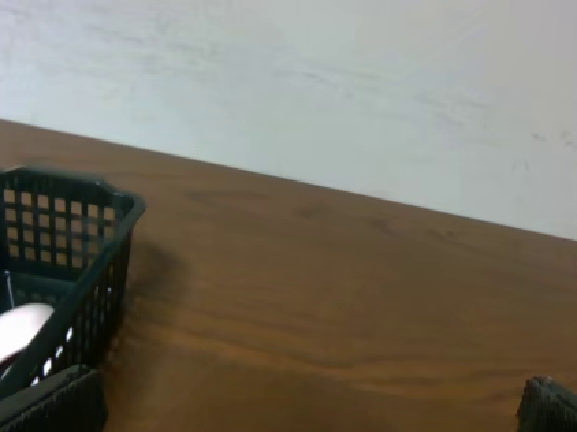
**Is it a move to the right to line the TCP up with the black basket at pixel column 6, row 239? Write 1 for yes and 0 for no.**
0

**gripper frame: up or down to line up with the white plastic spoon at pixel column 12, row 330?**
down

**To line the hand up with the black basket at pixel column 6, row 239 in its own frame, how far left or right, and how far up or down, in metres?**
left: 0.229, then down: 0.064

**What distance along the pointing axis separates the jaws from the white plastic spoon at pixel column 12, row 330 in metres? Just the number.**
0.163

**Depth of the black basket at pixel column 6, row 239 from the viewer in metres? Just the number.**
0.332

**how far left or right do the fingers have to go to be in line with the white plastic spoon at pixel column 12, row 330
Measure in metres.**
left: 0.192

